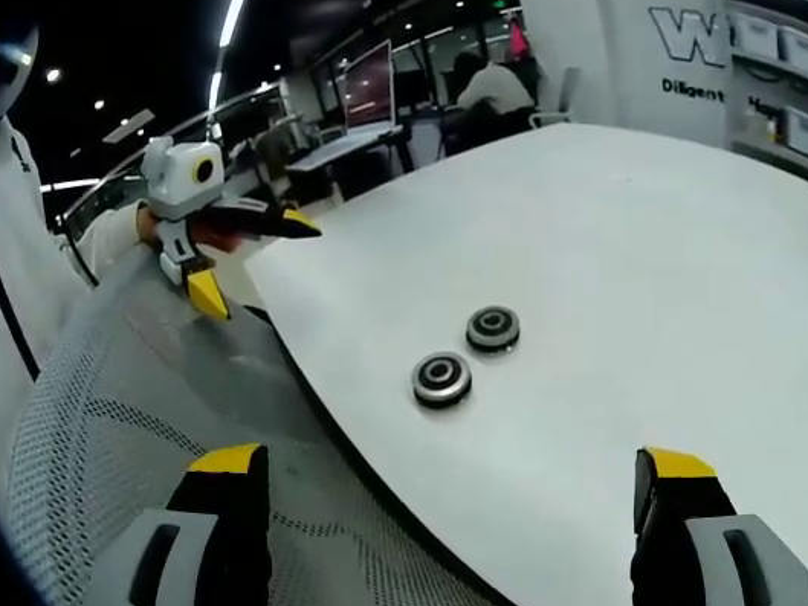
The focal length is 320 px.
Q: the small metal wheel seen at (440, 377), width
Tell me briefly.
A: Best guess: 4.1 cm.
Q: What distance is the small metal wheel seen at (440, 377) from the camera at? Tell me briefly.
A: Looks like 21.6 cm.
